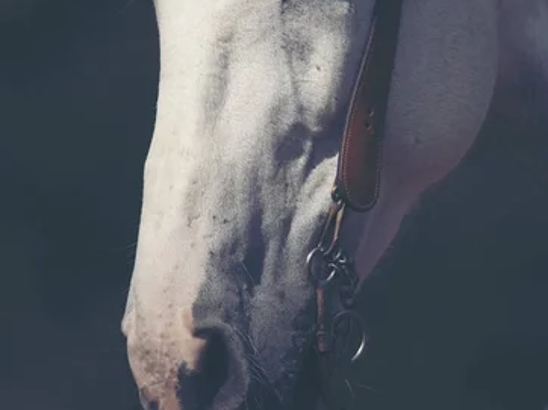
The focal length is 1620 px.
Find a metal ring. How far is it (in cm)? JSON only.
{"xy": [350, 319], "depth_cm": 127.0}
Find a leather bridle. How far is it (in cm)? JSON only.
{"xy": [371, 83], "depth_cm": 126.3}
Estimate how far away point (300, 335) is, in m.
1.24
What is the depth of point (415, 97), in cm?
131.0
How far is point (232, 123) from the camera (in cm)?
120.4
